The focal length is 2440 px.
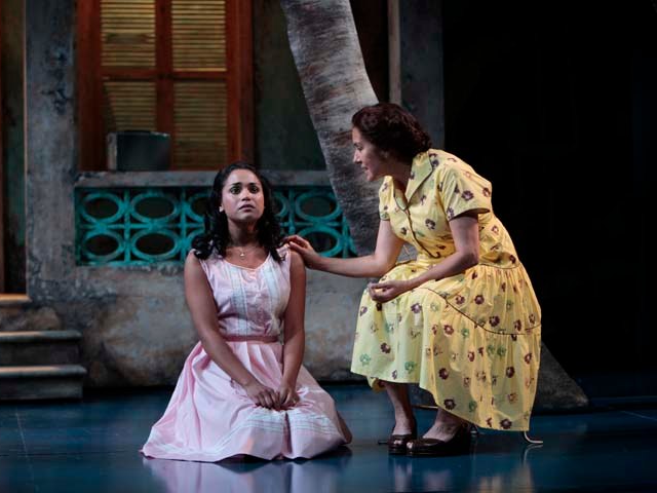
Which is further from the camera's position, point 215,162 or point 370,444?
point 215,162

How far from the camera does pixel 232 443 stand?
948 cm

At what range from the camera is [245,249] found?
1044 centimetres

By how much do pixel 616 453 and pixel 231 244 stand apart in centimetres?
189

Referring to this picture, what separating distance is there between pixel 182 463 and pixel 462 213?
146cm

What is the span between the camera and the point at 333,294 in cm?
1589

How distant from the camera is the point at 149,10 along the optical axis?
1743cm

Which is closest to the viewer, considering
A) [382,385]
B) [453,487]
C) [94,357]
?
[453,487]

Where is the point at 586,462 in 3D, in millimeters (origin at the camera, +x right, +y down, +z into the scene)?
(987, 826, 9339)

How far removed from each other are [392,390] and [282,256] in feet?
2.86

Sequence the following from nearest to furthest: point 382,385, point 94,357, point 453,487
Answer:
point 453,487 → point 382,385 → point 94,357

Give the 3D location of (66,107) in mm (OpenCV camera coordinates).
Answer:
(-1660, -880, 15456)

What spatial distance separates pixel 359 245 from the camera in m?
12.5

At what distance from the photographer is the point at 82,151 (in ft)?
56.1

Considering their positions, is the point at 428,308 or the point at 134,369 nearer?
the point at 428,308

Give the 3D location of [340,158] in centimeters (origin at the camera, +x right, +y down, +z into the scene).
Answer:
(6, -45, 1245)

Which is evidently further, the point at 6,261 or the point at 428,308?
the point at 6,261

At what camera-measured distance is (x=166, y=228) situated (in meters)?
15.9

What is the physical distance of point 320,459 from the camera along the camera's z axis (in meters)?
9.55

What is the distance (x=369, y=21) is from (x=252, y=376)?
7825mm

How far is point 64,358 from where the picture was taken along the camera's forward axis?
14925 millimetres

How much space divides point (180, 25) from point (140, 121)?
2.57 ft

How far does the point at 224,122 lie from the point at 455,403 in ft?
27.3
